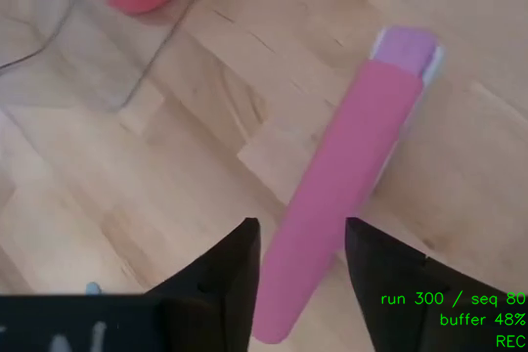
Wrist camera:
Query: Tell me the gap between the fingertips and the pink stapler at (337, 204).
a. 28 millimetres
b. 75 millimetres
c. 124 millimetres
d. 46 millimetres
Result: d.
